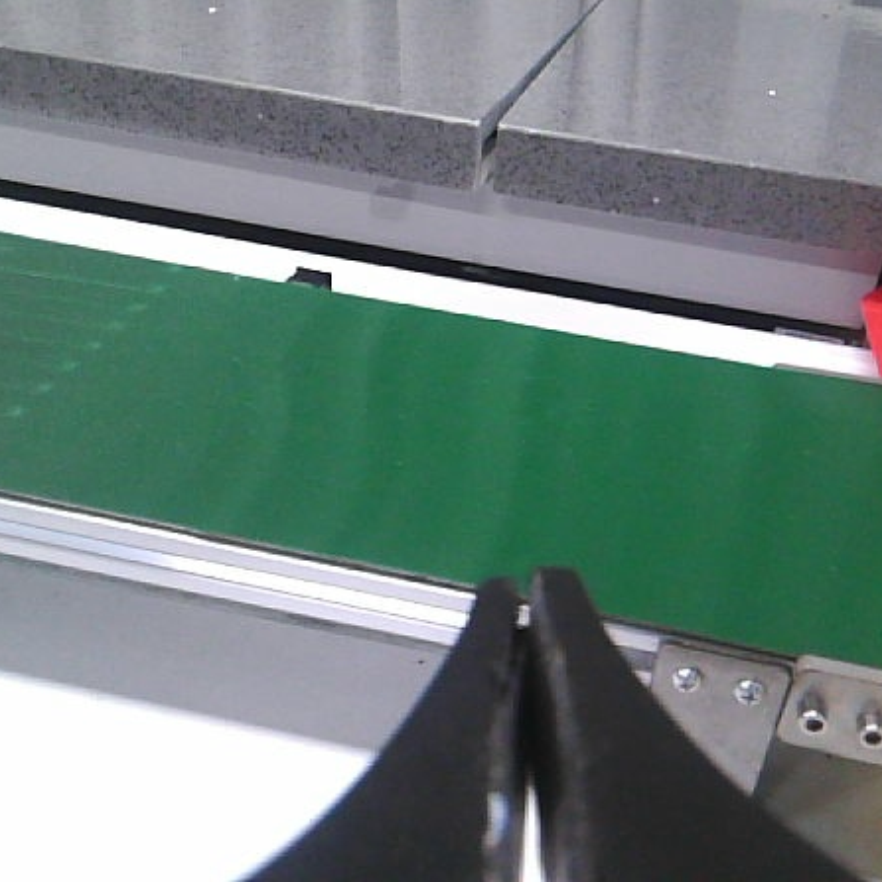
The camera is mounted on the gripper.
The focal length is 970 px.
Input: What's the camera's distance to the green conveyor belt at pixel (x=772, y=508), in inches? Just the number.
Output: 11.7
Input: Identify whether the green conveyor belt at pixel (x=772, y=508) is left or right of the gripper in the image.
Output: right
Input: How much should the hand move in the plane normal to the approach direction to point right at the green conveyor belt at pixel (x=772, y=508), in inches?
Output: right by 2.9, down by 2.7
